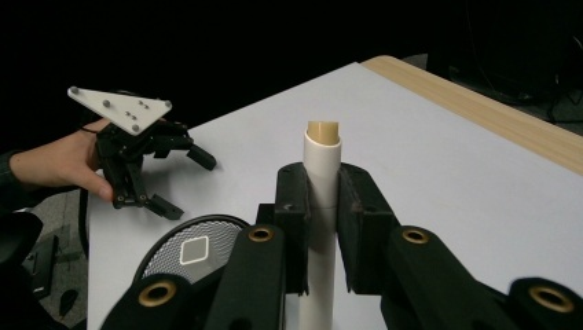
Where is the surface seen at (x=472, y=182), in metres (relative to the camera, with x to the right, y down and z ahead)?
(0.204, 0.020, 0.335)

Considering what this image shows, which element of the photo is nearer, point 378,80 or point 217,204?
point 217,204

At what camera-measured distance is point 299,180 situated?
0.292 ft

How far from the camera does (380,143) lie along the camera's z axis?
40.6cm

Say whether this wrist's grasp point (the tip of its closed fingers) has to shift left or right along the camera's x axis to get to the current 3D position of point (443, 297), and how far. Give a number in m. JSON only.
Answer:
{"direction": "right", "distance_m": 0.017}

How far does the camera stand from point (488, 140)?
0.38m

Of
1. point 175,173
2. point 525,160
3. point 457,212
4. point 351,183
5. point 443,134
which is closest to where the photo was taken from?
point 351,183

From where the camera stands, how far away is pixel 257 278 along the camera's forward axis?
0.06m

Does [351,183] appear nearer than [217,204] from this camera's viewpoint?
Yes

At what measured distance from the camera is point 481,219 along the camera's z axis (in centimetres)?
29.9

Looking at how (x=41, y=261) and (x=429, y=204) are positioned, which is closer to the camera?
(x=429, y=204)

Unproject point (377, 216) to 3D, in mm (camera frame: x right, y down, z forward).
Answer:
(20, 12, 71)

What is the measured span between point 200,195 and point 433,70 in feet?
5.10

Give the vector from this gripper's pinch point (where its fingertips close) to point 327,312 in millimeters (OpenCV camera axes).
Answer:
(6, 55, 11)

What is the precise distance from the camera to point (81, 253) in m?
1.17

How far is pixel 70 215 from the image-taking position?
1346mm

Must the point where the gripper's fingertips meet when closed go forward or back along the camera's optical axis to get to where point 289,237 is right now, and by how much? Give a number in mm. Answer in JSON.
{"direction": "back", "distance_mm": 39}

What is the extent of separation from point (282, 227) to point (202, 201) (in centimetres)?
32.7

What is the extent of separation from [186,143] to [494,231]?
1.202 ft

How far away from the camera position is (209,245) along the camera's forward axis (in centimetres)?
21.5

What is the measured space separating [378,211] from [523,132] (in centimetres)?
45.2

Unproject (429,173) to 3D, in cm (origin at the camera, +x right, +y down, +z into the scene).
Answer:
(16.4, 1.1, 35.4)

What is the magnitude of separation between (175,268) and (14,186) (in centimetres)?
25.5

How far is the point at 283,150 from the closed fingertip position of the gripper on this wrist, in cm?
31.6

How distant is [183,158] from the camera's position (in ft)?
1.48

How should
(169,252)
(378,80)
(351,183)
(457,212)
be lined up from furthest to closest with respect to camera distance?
(378,80) → (457,212) → (169,252) → (351,183)

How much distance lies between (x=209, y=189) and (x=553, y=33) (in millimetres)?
1563
